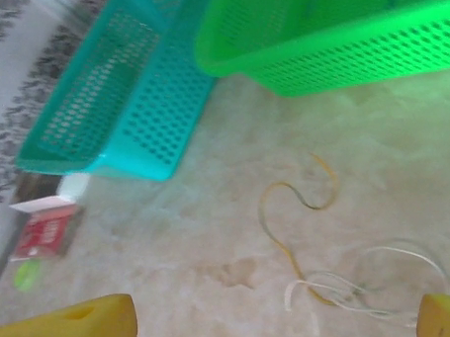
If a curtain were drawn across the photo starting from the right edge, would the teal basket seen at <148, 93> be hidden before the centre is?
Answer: No
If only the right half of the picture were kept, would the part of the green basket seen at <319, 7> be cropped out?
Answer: No
